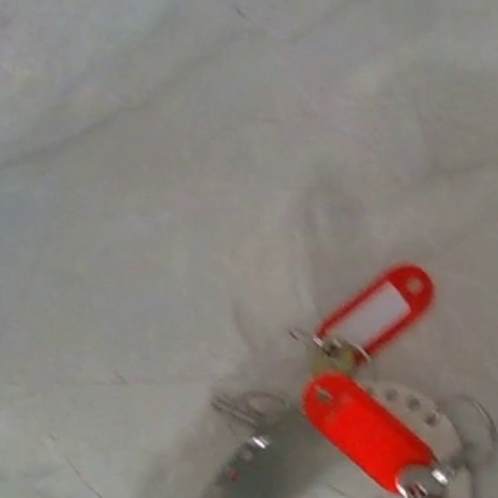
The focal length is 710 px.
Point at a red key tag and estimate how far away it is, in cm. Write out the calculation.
Position in the image: (397, 297)
Edges: (346, 339), (427, 275)
Size in the image = √((427 - 346)² + (339 - 275)²) = 103 px
True size ≈ 3.7 cm
Distance = focal length × true size / size in the image = 710 × 3.7 / 103 = 25.5 cm
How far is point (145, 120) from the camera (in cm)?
35.3
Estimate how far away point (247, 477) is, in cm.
24.4
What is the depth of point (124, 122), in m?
0.360
